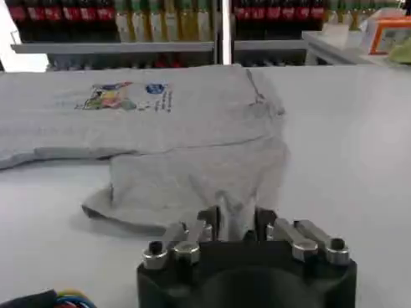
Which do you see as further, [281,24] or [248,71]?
[281,24]

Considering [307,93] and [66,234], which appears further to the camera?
[307,93]

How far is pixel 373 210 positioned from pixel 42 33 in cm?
150.7

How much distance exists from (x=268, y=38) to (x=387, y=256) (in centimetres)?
131.5

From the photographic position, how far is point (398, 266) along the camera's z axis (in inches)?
7.05

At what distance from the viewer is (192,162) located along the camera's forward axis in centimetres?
29.5

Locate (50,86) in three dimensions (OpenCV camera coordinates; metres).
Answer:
(-0.287, -0.125, 0.544)

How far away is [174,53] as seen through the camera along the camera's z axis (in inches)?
58.50

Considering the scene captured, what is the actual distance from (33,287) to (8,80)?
1.764 ft

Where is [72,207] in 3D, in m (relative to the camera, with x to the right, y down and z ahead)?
(-0.115, 0.047, 0.250)

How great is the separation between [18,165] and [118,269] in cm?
19.4

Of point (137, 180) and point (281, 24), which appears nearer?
point (137, 180)

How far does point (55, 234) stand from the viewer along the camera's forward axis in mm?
224

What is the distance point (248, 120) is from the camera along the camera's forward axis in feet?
1.240

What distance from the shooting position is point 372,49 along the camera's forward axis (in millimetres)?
768

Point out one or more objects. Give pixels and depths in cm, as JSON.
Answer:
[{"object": "grey tee", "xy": [169, 125], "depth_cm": 38.2}]

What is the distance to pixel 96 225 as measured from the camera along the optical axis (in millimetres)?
230

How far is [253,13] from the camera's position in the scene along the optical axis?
1.273m
